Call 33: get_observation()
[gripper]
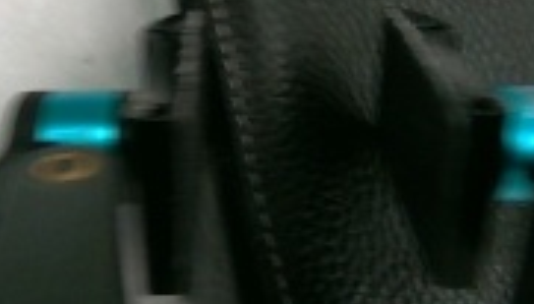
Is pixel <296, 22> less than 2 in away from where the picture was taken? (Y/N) N.
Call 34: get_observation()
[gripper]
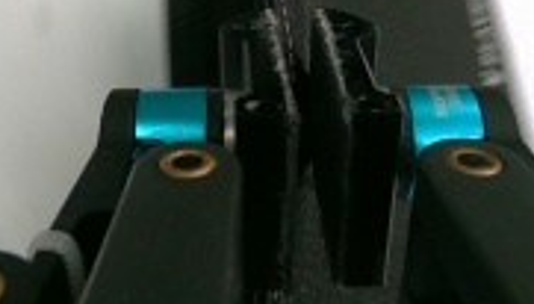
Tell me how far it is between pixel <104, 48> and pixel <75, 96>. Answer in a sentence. Going straight from pixel <104, 48> to pixel <75, 96> covers 0.6 in.
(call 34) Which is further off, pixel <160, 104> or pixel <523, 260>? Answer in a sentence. Looking at pixel <160, 104> and pixel <523, 260>, the one further back is pixel <160, 104>.
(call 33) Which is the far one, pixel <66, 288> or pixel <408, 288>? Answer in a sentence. Of the pair pixel <66, 288> and pixel <408, 288>, the one farther out is pixel <408, 288>.
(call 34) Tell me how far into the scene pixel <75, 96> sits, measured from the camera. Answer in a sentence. The image puts pixel <75, 96> at a depth of 6.4 in.
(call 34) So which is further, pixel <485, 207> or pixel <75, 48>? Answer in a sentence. Between pixel <485, 207> and pixel <75, 48>, the greater distance from the camera belongs to pixel <75, 48>.
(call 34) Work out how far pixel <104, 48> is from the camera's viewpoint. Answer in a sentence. Measured from the camera, pixel <104, 48> is 6.6 in away.
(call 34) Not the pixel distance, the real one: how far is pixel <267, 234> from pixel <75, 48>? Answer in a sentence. The 3D distance between pixel <267, 234> and pixel <75, 48> comes to 3.8 in.
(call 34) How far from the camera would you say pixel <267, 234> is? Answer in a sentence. The z-distance from the camera to pixel <267, 234> is 3.7 in.
